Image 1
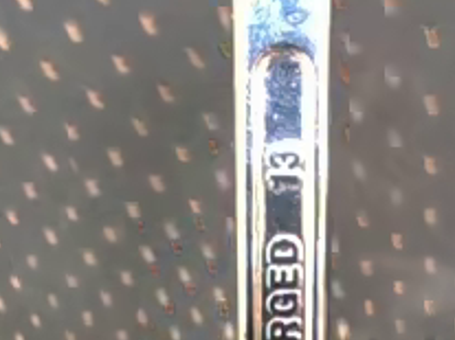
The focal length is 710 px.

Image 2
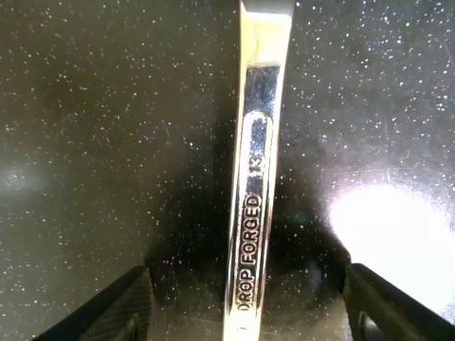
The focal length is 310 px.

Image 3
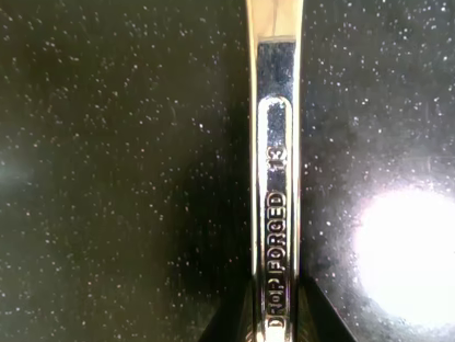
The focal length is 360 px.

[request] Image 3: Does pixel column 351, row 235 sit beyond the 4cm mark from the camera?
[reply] yes
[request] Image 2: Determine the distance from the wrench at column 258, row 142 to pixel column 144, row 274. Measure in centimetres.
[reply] ~4.9cm
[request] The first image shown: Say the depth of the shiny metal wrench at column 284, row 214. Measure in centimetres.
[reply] 8.5cm, roughly.
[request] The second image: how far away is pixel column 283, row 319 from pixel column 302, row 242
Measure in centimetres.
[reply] Roughly 2.5cm.
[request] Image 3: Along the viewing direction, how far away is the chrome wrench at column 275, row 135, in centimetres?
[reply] I'd say 8.6cm.
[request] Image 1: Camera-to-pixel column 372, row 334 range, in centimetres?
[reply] Its depth is about 31.8cm.
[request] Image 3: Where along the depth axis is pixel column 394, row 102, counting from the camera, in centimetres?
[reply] I'd estimate 8.5cm.
